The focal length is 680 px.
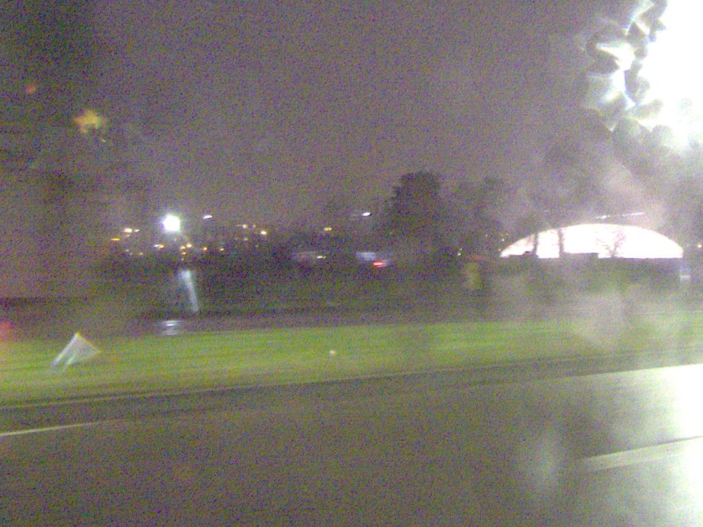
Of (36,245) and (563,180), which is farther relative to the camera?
(563,180)

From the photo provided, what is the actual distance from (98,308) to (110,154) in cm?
426

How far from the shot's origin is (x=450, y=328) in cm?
1090

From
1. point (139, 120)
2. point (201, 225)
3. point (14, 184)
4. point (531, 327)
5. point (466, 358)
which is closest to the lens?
point (466, 358)

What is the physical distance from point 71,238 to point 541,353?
22606 millimetres

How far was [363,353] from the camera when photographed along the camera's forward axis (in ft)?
28.1

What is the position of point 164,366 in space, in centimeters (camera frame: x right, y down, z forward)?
(-200, 109, 796)

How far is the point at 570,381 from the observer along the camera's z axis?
25.1 ft

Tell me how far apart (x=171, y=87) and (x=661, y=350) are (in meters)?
16.8

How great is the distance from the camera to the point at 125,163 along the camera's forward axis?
20634 mm

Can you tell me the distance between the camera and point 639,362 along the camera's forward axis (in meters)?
8.56

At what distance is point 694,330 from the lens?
10.5m

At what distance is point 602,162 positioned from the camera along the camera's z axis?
27.1 metres

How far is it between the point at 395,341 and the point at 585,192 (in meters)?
21.5

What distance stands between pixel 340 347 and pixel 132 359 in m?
2.51

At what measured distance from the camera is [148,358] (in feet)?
28.3

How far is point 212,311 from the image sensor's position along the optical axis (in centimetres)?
2076

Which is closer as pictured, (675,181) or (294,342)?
(294,342)

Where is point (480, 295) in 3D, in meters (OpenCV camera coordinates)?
(4.86, 1.16, 24.99)

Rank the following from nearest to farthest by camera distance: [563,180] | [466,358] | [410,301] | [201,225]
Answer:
[466,358] → [410,301] → [563,180] → [201,225]

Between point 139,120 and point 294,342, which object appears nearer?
point 294,342

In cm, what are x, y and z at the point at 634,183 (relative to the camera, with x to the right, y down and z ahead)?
(1219, -332, 2774)

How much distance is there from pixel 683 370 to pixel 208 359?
228 inches
